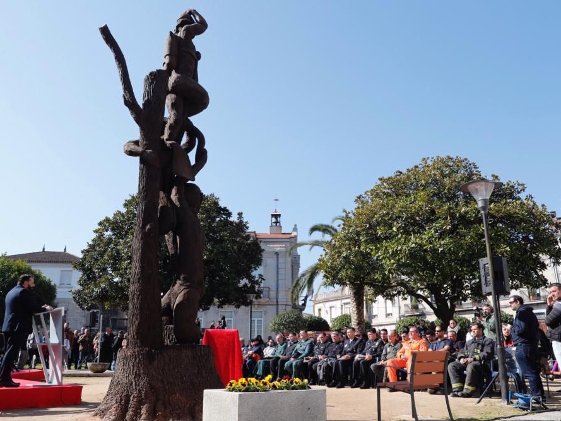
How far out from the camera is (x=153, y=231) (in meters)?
7.00

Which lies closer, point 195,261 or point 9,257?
point 195,261

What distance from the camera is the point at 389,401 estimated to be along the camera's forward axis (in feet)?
28.6

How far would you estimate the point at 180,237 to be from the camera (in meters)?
7.57

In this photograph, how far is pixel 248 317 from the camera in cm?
4403

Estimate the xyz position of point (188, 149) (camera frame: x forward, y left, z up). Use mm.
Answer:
(8499, 1598, 1051)

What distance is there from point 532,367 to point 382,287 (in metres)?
15.8

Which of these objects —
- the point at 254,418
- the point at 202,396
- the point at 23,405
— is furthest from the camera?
the point at 23,405

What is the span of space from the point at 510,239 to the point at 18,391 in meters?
17.4

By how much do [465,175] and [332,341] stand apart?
1161 centimetres

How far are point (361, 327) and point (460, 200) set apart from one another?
26.5 feet

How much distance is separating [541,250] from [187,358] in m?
16.8

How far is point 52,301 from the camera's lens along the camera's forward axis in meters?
45.6

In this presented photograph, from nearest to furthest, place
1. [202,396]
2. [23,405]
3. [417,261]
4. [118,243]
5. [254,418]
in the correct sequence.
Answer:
[254,418] → [202,396] → [23,405] → [417,261] → [118,243]

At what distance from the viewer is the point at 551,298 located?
7.36 metres

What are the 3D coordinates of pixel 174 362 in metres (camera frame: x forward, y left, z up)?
(6.56, 1.42, -2.04)

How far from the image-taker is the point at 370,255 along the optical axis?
69.4 feet

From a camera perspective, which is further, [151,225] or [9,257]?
[9,257]

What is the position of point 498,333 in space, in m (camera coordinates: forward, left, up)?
(8.03, -3.64, -2.05)

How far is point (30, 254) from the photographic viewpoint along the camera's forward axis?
53809 millimetres

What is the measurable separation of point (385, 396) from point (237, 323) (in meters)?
35.9

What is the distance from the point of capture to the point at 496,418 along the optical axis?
660 centimetres

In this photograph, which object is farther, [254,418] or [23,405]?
[23,405]
